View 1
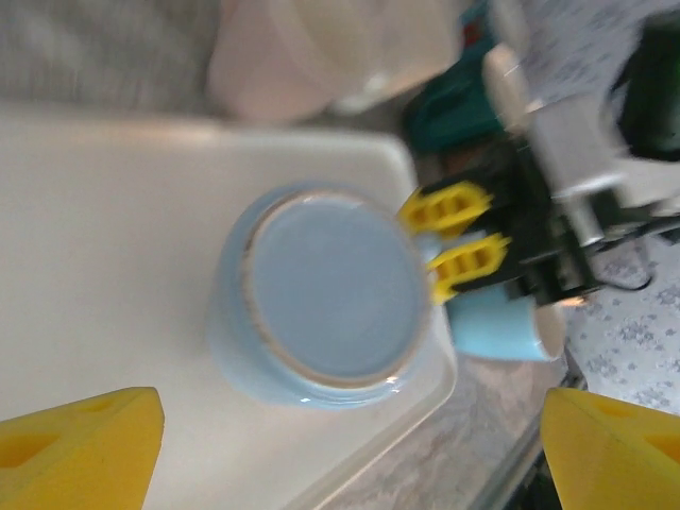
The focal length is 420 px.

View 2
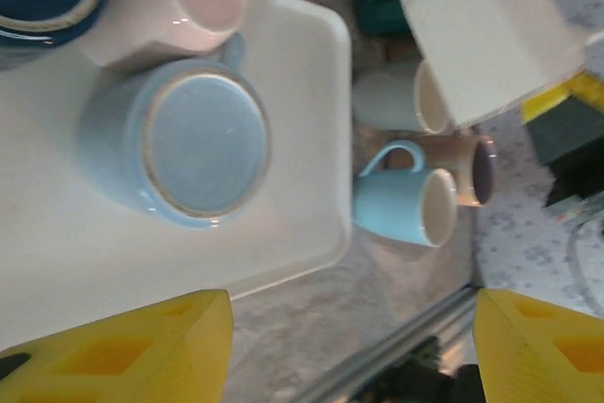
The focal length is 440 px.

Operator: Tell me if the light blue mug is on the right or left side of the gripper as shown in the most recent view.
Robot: left
